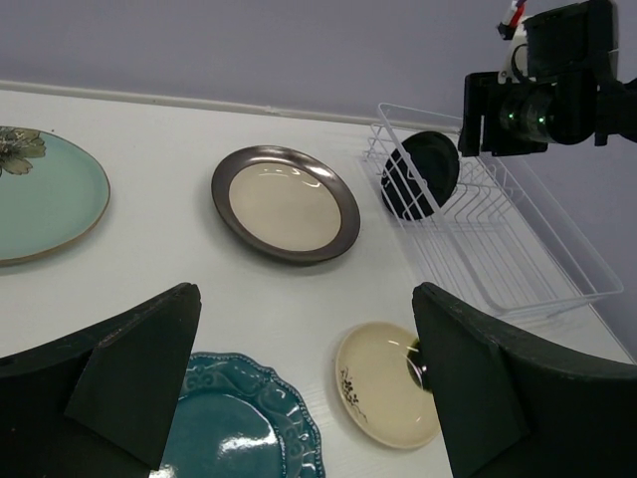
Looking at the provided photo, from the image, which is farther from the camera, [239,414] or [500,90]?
[500,90]

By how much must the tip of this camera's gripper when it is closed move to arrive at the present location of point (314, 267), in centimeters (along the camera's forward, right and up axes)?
(38.9, -0.4, -1.5)

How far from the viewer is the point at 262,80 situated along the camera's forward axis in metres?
0.701

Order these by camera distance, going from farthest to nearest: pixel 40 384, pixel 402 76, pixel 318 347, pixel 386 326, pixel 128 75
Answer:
1. pixel 402 76
2. pixel 128 75
3. pixel 386 326
4. pixel 318 347
5. pixel 40 384

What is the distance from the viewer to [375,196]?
686 millimetres

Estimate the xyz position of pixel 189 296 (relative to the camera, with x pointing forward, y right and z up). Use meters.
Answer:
(0.138, -0.047, -0.018)

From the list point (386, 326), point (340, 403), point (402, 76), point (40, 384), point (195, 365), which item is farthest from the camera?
point (402, 76)

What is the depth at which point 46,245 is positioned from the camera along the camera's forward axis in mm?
404

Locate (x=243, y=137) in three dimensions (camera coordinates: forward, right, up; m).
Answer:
(0.646, -0.129, 0.178)

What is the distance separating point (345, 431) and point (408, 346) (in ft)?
0.480

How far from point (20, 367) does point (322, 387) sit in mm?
401

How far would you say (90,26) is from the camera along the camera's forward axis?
0.536 meters

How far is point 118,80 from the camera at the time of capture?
2.000ft

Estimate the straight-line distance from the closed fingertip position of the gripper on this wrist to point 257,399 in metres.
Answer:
0.290

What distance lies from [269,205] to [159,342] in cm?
45.9

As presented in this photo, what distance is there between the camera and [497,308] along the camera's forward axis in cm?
56.2

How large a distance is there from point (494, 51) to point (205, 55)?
0.612 meters

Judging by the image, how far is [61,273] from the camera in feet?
1.327

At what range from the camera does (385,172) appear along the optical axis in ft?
2.263

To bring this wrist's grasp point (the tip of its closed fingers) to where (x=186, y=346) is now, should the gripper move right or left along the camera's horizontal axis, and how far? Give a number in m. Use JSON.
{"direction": "left", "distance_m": 0.041}

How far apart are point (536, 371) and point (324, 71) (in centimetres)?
75.5

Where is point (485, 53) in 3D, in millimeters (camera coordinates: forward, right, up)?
(834, 354, 414)

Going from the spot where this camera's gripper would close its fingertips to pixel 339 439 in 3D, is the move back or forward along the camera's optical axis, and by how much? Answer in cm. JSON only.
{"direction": "forward", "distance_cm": 26.4}

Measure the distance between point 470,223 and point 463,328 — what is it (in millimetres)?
706

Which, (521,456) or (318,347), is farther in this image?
(318,347)

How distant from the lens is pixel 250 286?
483 mm

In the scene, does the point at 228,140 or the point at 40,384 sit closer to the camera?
the point at 40,384
